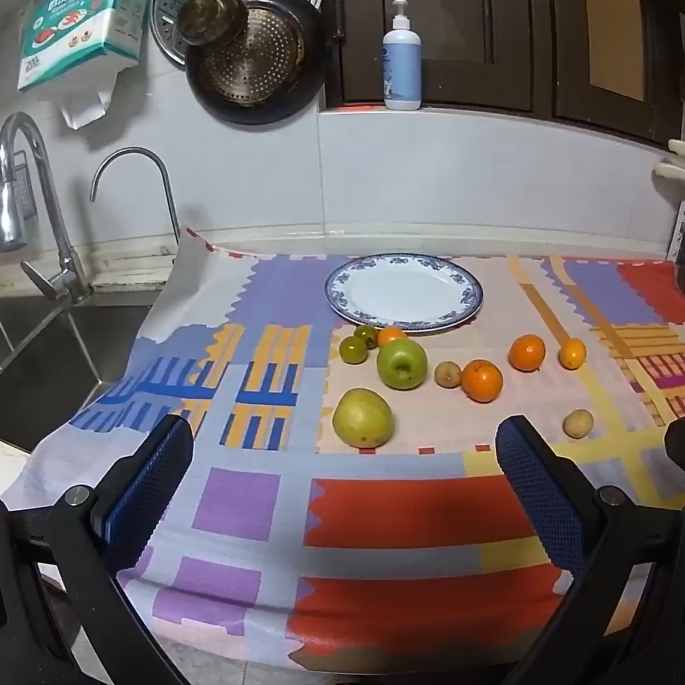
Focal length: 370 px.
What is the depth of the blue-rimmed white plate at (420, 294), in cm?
51.8
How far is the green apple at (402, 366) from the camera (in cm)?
34.8
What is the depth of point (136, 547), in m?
0.063
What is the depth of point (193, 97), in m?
0.487
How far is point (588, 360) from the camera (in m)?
0.370
